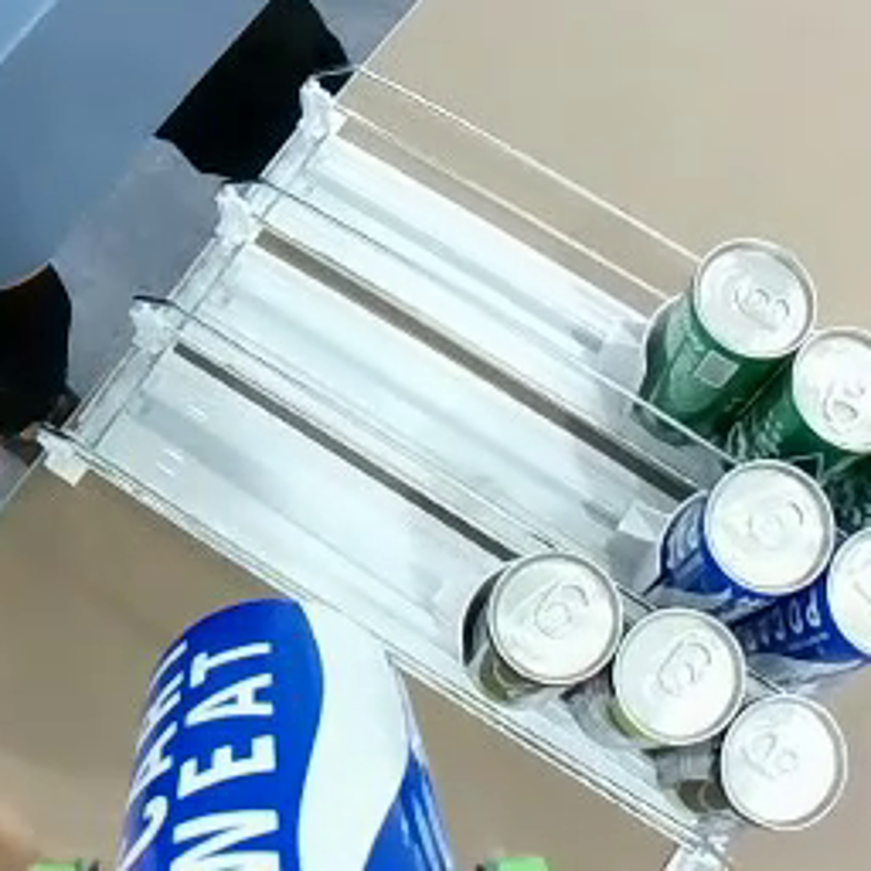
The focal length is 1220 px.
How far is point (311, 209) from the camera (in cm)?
62.4
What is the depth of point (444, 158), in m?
0.631
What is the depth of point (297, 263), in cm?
62.2
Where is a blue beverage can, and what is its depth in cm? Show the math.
Location: (750, 539)
Endpoints: (706, 491), (764, 607)
Size in the image = √((764 − 706)² + (607 − 491)²) = 130 px
Real size ≈ 4.9 cm
Distance from the camera = focal length × real size / size in the image = 1220 × 4.9 / 130 = 46.0 cm
